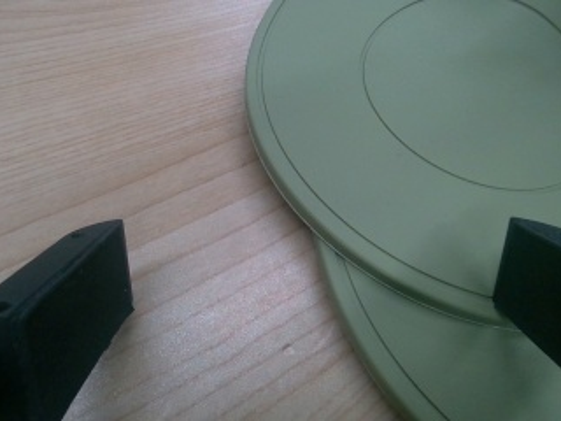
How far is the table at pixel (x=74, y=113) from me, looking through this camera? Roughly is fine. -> around 5 inches
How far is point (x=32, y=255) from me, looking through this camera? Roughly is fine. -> around 4 inches
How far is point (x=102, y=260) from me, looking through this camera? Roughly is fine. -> around 3 inches
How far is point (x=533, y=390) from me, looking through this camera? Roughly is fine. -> around 3 inches
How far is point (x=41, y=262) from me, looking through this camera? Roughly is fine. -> around 3 inches
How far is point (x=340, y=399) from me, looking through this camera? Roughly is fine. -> around 4 inches
